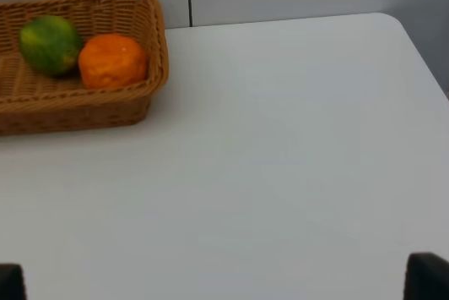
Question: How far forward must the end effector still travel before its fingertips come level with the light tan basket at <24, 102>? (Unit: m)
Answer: 0.364 metres

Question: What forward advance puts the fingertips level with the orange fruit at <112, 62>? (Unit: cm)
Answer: 41.5 centimetres

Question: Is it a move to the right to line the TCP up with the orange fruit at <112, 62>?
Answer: no

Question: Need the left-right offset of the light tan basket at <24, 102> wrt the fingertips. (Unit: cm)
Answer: 16.6 centimetres to the left

